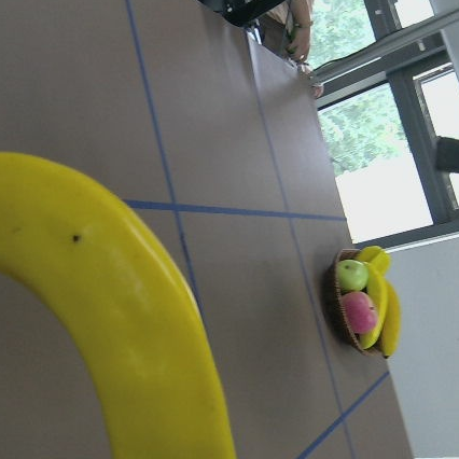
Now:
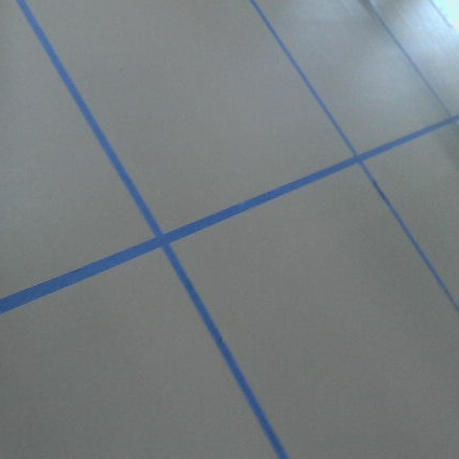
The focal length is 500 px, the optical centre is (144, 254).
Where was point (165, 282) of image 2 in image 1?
out of view
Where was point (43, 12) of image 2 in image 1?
out of view
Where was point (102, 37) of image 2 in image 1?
out of view
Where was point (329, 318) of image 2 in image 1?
hidden
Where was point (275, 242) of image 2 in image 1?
hidden
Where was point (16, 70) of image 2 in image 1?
out of view
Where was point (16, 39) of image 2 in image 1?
out of view
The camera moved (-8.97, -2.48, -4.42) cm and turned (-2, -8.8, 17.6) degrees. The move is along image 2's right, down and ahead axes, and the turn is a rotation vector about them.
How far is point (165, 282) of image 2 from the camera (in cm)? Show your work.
In image 1: out of view, so can't triangulate
Depth by eye ≈ 43.6 cm
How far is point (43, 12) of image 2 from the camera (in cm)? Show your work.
In image 1: out of view, so can't triangulate
Depth by eye ≈ 50.6 cm
